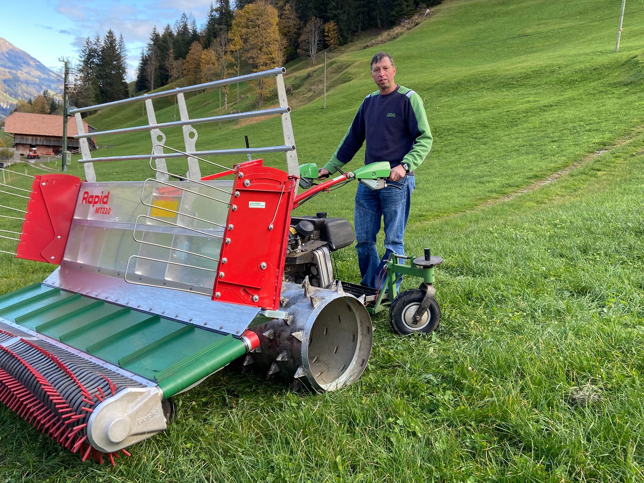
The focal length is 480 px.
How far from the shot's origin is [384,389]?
3276 millimetres

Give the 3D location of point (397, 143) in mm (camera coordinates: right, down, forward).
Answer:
(738, -964, 4791)

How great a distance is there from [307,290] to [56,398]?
1.61 m

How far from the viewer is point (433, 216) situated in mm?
12219

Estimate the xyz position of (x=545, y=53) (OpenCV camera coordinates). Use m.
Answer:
(18.10, -15.29, 40.11)

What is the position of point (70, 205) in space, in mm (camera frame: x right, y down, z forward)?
(-2425, -343, 4529)

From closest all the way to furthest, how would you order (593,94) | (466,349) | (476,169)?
(466,349), (476,169), (593,94)

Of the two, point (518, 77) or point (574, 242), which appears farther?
point (518, 77)

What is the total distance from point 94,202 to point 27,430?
2194mm

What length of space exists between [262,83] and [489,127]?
29.5 m

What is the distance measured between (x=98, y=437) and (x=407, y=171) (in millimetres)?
3193

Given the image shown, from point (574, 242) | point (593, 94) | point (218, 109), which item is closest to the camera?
point (574, 242)

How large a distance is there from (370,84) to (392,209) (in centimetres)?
4031

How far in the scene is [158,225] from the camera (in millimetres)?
3937

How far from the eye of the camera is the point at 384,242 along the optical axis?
17.0 feet

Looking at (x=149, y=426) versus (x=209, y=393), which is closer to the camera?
(x=149, y=426)

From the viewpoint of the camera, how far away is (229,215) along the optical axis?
10.00ft

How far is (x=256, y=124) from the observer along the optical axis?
4071 cm

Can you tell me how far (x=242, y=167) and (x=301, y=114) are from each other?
124ft

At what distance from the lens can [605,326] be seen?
3.67m

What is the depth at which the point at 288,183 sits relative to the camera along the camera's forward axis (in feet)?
10.4

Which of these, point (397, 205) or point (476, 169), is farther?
point (476, 169)

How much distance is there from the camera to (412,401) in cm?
307
